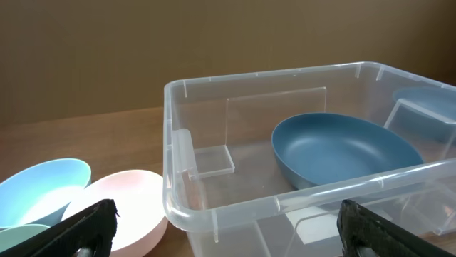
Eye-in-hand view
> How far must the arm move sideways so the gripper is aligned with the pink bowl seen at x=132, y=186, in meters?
It comes to 0.131 m left.
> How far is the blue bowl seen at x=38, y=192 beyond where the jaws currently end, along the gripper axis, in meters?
Roughly 0.186 m.
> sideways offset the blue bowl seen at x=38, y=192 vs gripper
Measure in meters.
It comes to 0.275 m left.
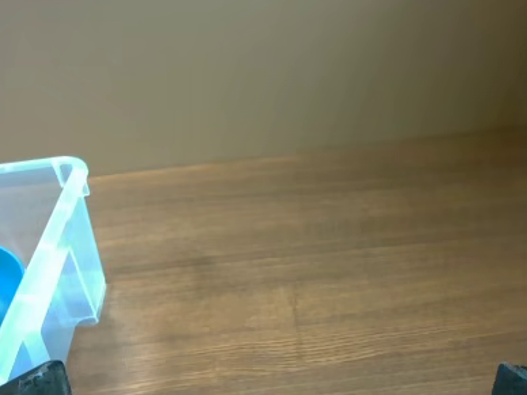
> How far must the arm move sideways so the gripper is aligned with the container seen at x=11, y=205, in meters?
It comes to 0.269 m left.
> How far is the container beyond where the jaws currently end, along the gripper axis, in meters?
Roughly 0.311 m.
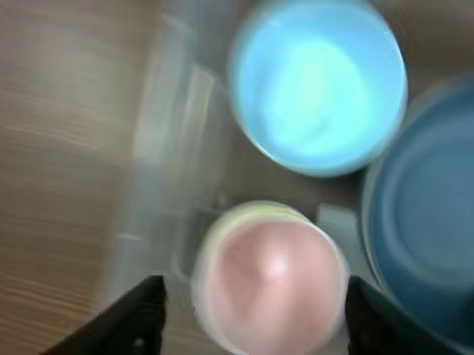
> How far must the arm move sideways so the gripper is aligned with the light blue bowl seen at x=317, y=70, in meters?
It comes to 0.049 m right.
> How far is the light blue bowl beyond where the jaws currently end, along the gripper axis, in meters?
Roughly 0.204 m.
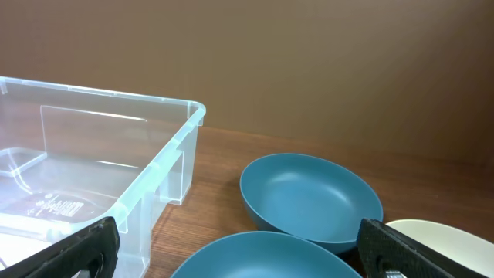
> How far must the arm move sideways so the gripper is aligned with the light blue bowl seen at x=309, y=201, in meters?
It comes to 0.106 m right.
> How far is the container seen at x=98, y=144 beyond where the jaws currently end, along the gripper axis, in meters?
Roughly 0.319 m.
